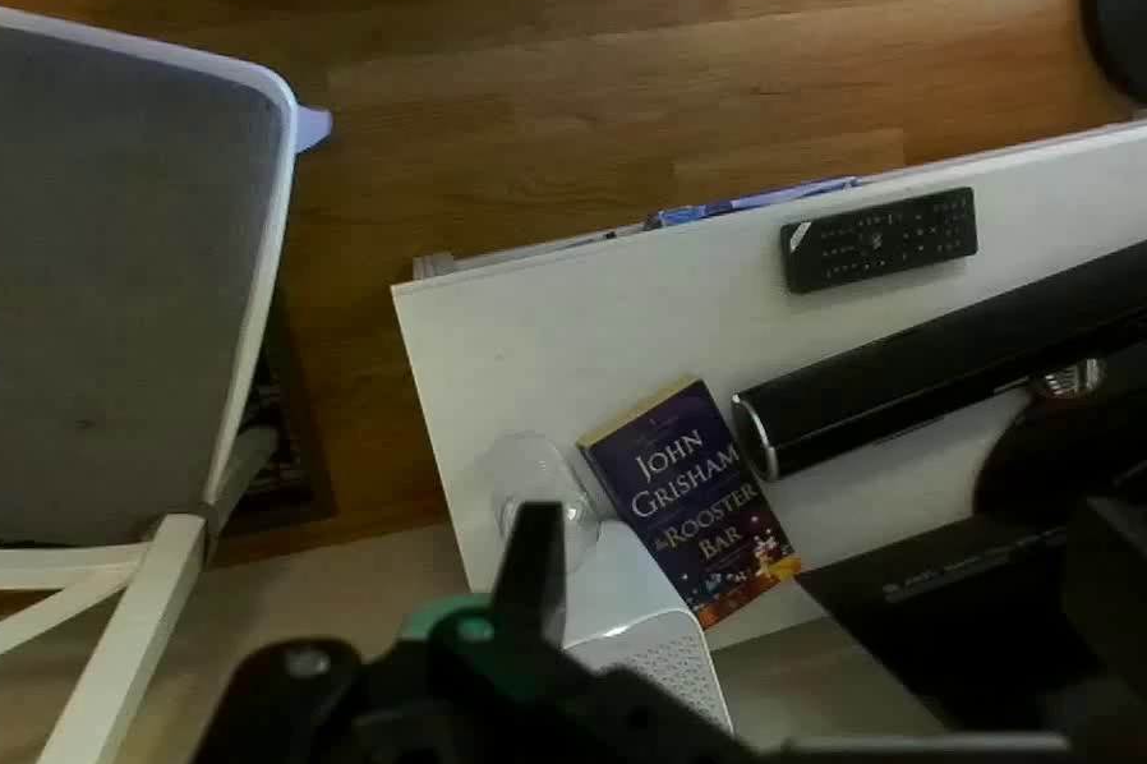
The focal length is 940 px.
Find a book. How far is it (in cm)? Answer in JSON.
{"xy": [689, 497], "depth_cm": 74.2}
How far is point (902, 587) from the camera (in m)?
0.733
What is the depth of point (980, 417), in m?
0.818
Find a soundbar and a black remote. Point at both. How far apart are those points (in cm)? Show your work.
Soundbar: pixel (1071, 316), depth ~ 73.9 cm
Black remote: pixel (880, 239), depth ~ 73.2 cm
Offset in the image plane ~ 16.3 cm
Depth offset = 73.9 - 73.2 = 0.7 cm
Straight-line distance = sqrt(offset in the image plane**2 + depth offset**2) = sqrt(16.3**2 + 0.7**2) = 16.3 cm
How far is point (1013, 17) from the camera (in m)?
1.397
